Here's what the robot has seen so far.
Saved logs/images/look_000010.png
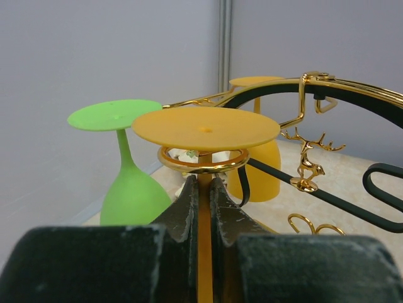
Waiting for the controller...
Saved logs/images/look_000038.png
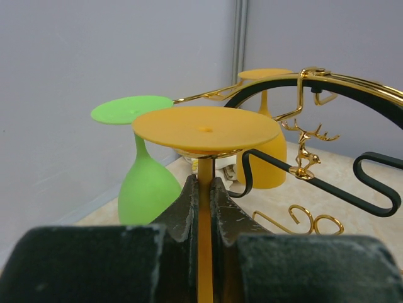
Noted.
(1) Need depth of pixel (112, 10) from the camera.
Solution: About 43.0 centimetres
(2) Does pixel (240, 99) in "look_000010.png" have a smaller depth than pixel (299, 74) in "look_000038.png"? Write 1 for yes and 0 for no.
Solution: 0
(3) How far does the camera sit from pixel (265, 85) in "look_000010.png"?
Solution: About 20.2 centimetres
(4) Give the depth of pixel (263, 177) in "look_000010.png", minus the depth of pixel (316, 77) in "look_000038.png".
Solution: 16.7 centimetres
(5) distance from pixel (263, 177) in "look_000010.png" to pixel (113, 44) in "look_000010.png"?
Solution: About 35.9 centimetres
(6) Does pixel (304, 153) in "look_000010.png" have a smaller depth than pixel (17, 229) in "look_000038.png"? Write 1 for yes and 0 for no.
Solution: 1
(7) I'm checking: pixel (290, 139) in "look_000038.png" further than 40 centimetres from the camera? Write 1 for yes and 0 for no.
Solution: 1
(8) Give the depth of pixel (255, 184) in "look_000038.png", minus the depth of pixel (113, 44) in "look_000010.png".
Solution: -6.9 centimetres
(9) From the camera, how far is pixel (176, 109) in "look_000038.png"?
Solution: About 15.3 centimetres
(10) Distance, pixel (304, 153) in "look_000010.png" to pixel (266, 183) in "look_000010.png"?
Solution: About 16.6 centimetres
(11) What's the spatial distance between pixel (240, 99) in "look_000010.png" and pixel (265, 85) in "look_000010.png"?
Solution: About 3.3 centimetres
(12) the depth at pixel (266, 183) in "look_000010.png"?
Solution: About 35.8 centimetres
